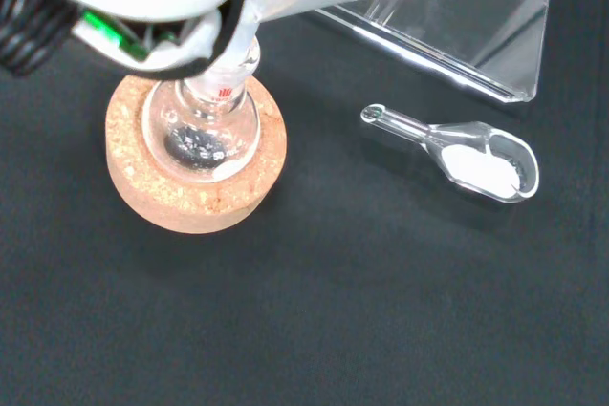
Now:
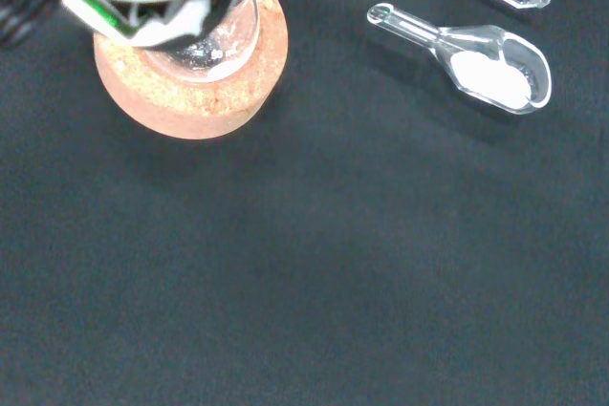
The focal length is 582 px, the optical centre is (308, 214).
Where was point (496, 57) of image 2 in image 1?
[483, 150]
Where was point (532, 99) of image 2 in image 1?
[520, 189]
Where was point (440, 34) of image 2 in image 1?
[430, 131]
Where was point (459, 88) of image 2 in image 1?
[450, 179]
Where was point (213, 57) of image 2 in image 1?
[216, 158]
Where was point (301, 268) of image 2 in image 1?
[300, 358]
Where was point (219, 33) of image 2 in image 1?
[223, 138]
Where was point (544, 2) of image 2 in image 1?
[529, 96]
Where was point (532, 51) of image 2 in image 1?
[519, 144]
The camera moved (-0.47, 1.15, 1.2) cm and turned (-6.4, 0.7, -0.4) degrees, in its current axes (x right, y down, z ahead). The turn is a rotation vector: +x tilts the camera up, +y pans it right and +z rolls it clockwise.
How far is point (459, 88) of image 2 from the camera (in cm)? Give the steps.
In image 1: (450, 179)
Lens distortion: small
With the camera's turn undone = (450, 179) rotated by (6.4, -0.7, 0.4) degrees = (445, 114)
Shift in y = 114 - 88 = 26 px
Pixels from centre = 114 - 214 = -100 px
Depth = (focal length * move down - pixels from centre * move ahead) / shift = (582 * 1.15 - (-100) * 1.2) / 26 = (669.3 - (-120)) / 26 = 789.3 / 26 = 30.4 cm
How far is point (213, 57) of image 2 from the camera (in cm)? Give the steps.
In image 1: (216, 158)
Lens distortion: small
With the camera's turn undone = (216, 158) rotated by (6.4, -0.7, 0.4) degrees = (208, 91)
Shift in y = 91 - 57 = 34 px
Pixels from centre = 91 - 214 = -123 px
Depth = (focal length * move down - pixels from centre * move ahead) / shift = (582 * 1.15 - (-123) * 1.2) / 34 = (669.3 - (-147.6)) / 34 = 816.9 / 34 = 24.0 cm
